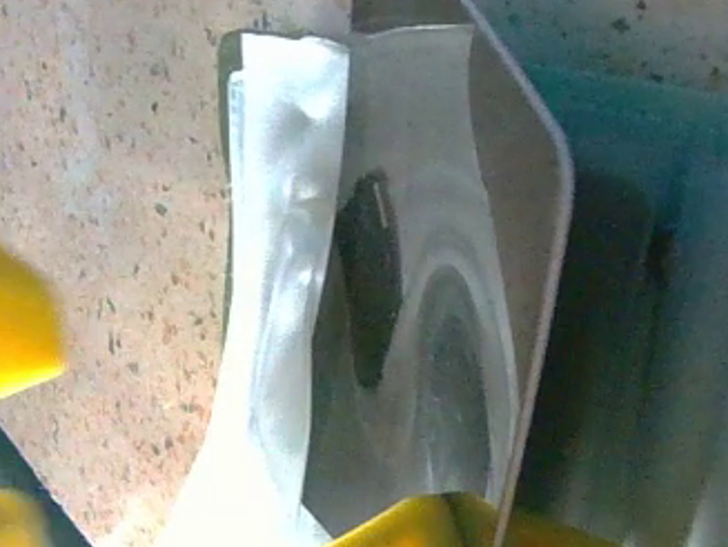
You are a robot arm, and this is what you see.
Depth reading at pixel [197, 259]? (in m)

0.169

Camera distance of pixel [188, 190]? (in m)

0.166

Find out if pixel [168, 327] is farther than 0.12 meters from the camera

Yep

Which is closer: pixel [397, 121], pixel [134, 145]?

pixel [397, 121]

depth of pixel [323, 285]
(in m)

0.127

